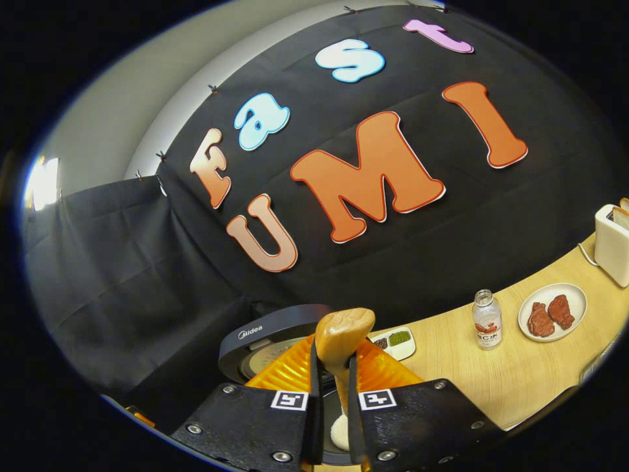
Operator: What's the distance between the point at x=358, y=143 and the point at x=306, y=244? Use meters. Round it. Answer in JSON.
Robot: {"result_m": 0.39}
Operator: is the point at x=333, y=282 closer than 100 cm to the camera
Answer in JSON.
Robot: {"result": true}
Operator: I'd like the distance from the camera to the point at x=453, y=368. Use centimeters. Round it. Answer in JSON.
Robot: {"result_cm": 31}
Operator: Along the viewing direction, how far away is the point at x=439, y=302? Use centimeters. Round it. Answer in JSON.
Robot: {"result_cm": 57}
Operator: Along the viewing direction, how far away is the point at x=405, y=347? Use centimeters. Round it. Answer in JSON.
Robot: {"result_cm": 48}
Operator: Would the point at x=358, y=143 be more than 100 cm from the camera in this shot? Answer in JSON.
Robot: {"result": false}
